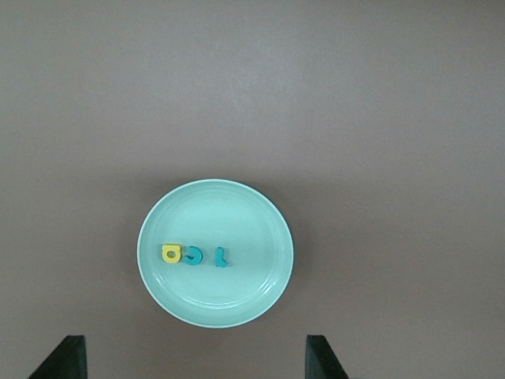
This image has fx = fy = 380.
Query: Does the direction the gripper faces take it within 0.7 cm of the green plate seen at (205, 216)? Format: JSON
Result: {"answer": false}
